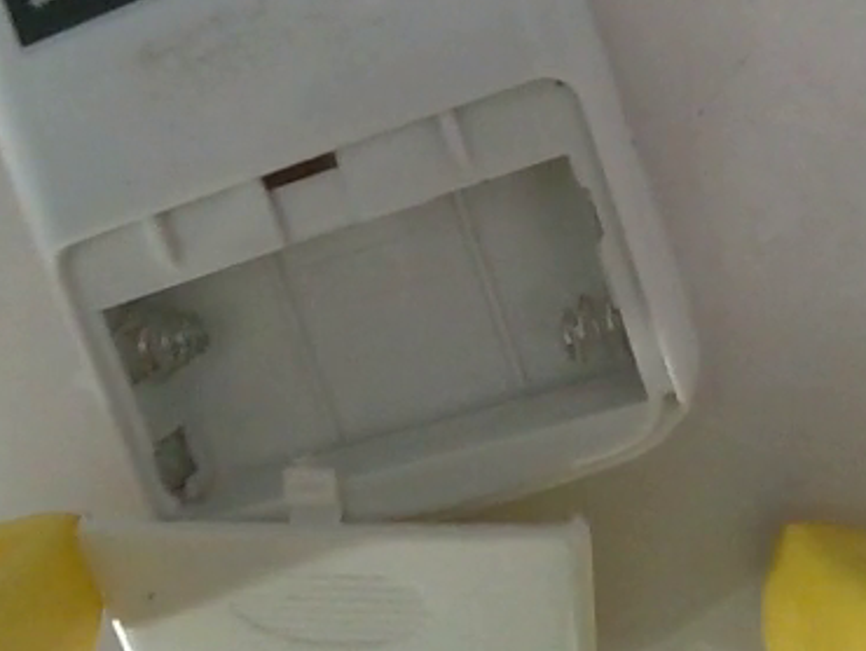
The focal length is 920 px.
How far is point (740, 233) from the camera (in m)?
0.09
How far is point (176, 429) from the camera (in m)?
0.09
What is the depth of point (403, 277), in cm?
9.2
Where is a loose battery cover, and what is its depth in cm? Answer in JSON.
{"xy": [354, 621], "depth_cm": 8.5}
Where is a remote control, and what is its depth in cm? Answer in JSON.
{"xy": [260, 24], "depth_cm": 7.6}
